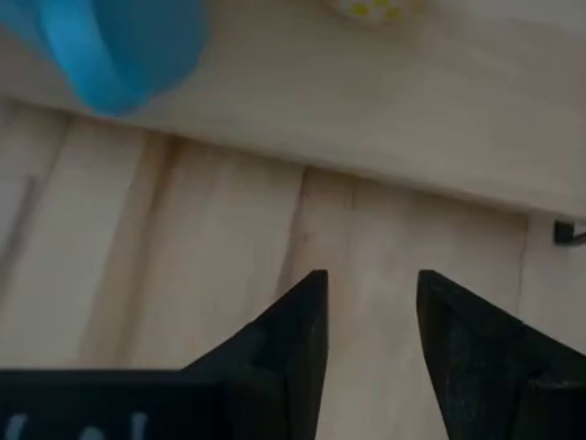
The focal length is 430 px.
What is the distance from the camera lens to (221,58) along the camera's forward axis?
0.214m

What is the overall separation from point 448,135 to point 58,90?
0.186 meters

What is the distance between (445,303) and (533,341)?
0.020m

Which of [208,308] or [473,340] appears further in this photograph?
[208,308]

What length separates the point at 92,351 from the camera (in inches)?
9.10

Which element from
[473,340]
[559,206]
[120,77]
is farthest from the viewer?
[559,206]

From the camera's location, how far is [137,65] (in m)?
0.156

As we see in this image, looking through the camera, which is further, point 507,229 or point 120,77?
point 507,229

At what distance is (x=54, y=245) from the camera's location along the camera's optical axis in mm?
244

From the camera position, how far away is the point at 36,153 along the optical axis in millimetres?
255

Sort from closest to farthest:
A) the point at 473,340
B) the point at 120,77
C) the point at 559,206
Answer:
1. the point at 473,340
2. the point at 120,77
3. the point at 559,206

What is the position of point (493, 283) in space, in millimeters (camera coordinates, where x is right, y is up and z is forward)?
(117, -37, 237)

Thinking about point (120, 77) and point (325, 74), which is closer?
point (120, 77)

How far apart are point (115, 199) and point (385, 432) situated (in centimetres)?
19.5

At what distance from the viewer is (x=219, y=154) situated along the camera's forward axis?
0.255 meters

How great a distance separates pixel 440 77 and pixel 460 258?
0.103 m

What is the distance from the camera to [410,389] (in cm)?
22.7

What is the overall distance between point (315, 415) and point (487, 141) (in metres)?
0.172

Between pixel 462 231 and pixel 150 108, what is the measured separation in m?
0.181

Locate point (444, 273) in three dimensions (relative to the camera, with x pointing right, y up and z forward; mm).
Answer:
(88, -31, 239)

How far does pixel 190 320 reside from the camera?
23.5cm

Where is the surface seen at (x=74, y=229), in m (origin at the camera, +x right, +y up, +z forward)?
(-0.118, -0.005, 0.246)

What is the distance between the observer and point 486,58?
215 millimetres
